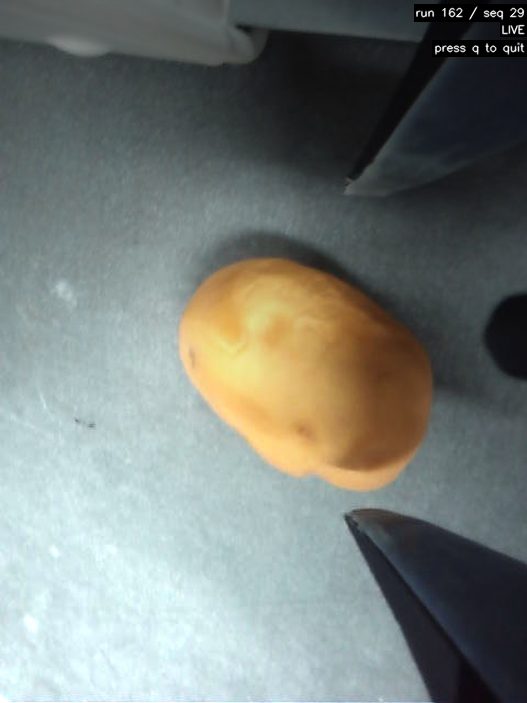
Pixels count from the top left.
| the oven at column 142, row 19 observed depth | 119 mm |
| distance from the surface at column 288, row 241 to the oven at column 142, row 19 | 84 mm |
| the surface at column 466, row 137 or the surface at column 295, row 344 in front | The surface at column 466, row 137 |
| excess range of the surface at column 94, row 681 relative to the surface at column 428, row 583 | 258 mm |
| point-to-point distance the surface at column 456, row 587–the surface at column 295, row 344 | 66 mm |
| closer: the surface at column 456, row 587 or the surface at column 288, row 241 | The surface at column 456, row 587 |
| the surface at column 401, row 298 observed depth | 171 mm |
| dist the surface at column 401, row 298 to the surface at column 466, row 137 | 68 mm |
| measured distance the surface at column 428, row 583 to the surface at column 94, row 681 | 356 mm |
